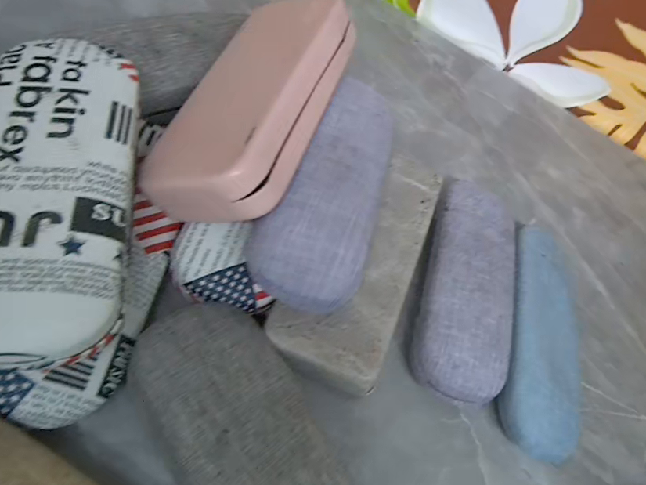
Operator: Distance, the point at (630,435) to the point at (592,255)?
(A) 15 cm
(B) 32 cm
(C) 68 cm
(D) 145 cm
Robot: (A) 15 cm
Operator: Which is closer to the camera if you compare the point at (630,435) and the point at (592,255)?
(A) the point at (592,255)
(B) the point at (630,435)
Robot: (B) the point at (630,435)
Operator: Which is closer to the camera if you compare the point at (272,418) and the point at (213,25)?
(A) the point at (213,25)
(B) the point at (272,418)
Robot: (B) the point at (272,418)
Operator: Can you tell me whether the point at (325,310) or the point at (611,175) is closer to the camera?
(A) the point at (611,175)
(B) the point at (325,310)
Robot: (B) the point at (325,310)
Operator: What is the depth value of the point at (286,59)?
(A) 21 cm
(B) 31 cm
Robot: (B) 31 cm
